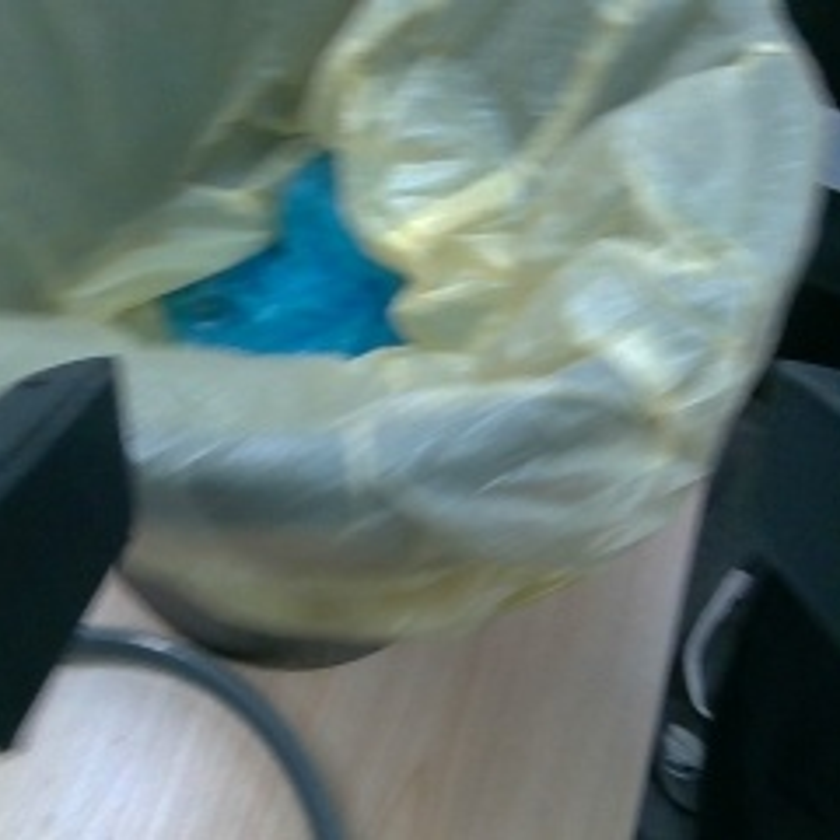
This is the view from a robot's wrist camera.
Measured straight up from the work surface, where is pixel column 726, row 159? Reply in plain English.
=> It's 0.263 metres up.
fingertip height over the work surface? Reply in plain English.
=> The drop is 0.286 metres.
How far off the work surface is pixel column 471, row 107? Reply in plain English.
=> It's 0.211 metres up.
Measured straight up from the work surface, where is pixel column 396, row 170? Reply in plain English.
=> It's 0.194 metres up.
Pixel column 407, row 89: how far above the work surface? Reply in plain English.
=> It's 0.210 metres up.
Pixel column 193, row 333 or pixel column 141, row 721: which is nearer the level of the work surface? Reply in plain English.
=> Pixel column 141, row 721 is lower.
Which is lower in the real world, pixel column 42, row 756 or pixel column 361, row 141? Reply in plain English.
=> Pixel column 42, row 756 is lower.
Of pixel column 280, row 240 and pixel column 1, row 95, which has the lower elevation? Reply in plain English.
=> It's pixel column 280, row 240.
